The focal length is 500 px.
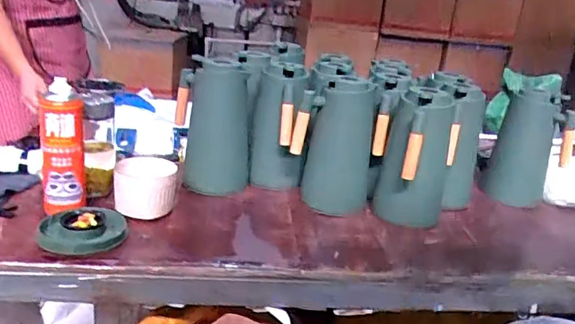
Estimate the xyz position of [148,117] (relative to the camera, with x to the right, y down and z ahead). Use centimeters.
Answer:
(-41.9, -13.5, 151.7)

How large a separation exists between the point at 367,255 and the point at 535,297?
10.91 inches

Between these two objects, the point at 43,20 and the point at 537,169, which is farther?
the point at 43,20

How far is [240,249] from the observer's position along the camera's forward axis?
0.832 m

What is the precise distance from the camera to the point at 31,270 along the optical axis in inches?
27.85

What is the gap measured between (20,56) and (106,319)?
0.925m

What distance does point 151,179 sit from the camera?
33.27 inches

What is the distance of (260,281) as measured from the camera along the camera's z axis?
0.761m

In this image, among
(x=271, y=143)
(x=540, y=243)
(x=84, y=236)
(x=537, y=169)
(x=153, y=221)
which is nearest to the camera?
(x=84, y=236)

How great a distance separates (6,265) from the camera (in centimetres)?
70.6

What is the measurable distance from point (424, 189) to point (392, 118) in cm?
27.9

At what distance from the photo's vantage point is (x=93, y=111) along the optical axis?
893 millimetres

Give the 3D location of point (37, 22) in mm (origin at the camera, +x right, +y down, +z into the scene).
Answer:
(-782, -435, 1576)

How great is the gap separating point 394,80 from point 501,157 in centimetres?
50.8

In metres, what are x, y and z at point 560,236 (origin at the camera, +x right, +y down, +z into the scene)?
(0.545, 0.148, 1.006)

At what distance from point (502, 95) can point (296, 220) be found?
2.780 feet

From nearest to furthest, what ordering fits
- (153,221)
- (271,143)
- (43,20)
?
(153,221)
(271,143)
(43,20)

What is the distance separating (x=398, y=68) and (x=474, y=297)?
1.714 ft

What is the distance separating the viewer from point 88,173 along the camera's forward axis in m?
0.927

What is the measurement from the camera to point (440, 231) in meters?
0.988

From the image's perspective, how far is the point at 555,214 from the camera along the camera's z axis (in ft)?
3.548

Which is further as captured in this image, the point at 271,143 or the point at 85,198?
the point at 271,143
